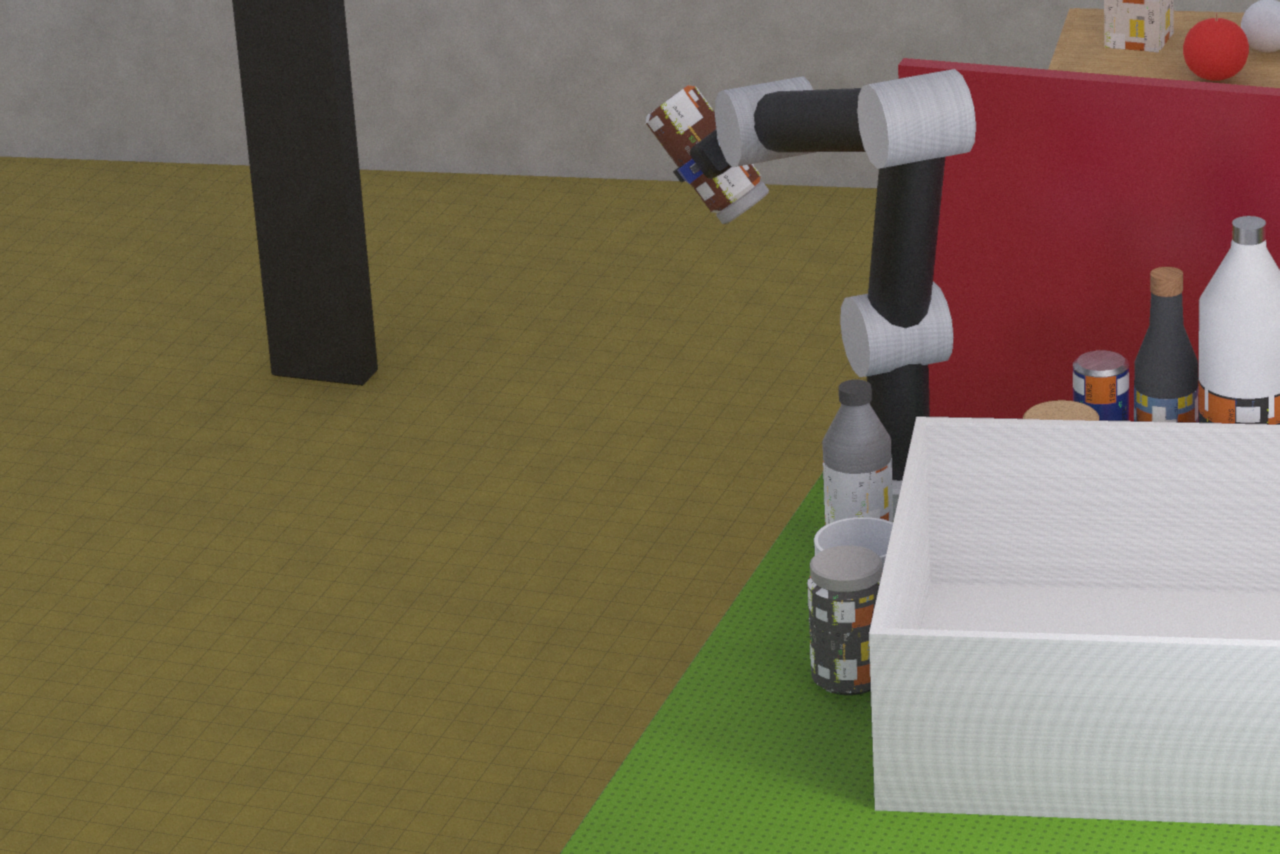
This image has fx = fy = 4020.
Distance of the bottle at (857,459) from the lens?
3.68 m
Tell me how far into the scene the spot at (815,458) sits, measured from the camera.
5.84 m
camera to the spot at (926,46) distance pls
6.59 m
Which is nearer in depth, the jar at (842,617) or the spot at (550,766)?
The jar at (842,617)
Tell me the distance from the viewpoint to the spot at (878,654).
3.31 m
